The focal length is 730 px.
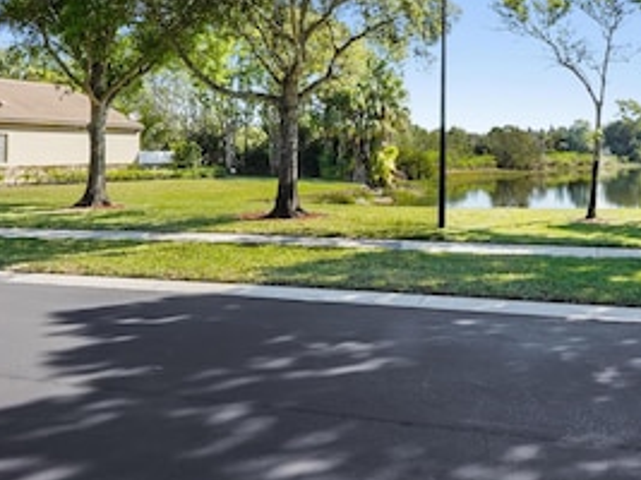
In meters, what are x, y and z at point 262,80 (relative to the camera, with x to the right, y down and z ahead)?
(-3.03, -8.88, 39.99)

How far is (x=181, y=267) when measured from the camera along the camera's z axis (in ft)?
34.2

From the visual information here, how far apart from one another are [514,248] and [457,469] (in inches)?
320

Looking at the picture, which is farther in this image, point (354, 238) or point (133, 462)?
point (354, 238)

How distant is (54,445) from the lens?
14.4 ft

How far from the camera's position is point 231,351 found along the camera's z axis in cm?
629

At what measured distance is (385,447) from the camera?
13.7 ft

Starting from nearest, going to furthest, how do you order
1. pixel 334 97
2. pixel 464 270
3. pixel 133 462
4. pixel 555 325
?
pixel 133 462
pixel 555 325
pixel 464 270
pixel 334 97

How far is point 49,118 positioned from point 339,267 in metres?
29.2

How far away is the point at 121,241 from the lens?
13.4 meters

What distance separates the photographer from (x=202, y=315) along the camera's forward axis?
25.3ft

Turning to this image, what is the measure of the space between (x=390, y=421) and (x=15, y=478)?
6.77 ft

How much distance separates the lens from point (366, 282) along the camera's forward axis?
9.08 m

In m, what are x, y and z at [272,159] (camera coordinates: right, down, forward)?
(-2.72, -4.95, 44.11)

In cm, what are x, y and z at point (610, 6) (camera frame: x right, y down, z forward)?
(698, -561, 1639)

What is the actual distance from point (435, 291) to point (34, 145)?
3046cm

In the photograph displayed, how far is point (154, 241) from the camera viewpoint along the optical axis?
43.5 feet

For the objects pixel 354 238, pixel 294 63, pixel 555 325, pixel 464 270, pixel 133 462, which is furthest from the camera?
pixel 294 63

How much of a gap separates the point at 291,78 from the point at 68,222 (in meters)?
5.76

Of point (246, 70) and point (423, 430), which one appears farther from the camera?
point (246, 70)

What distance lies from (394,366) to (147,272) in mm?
5316

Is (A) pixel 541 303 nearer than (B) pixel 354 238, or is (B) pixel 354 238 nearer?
(A) pixel 541 303

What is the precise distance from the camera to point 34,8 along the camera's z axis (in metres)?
17.8
